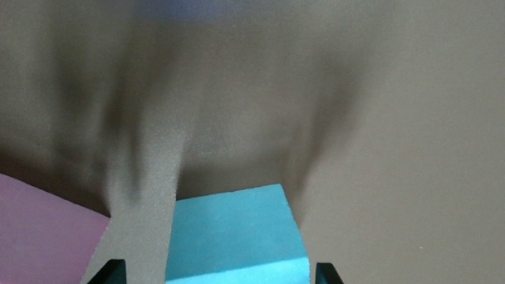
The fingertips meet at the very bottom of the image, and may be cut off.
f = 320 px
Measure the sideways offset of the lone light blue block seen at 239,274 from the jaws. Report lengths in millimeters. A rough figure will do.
9 mm to the right.
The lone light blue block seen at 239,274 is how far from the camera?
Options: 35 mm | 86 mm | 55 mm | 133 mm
133 mm
